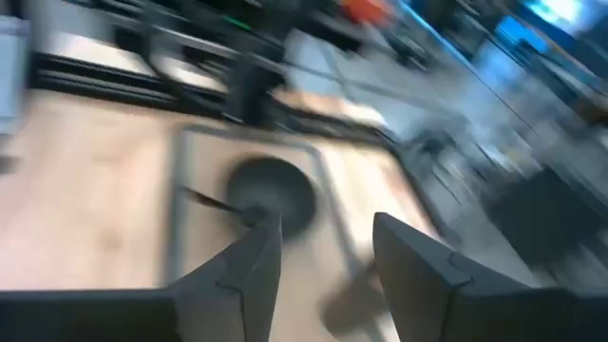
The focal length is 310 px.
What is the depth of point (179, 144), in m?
0.514
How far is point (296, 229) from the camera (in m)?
0.431
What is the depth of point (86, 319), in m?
0.035
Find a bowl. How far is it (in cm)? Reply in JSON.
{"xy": [271, 190], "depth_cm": 47.5}
